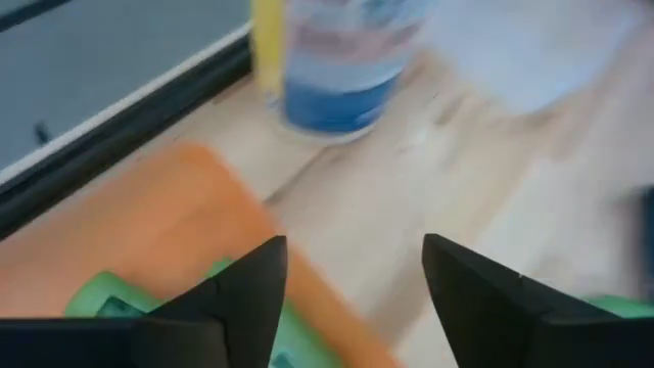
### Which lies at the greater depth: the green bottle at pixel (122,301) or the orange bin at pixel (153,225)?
the orange bin

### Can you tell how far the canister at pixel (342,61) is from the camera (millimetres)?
about 180 mm

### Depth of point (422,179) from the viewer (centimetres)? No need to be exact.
about 26 cm

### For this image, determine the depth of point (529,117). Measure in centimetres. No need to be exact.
about 31 cm

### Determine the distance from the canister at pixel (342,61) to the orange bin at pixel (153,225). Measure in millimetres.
about 162 mm

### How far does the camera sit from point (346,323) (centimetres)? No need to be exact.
about 21 cm

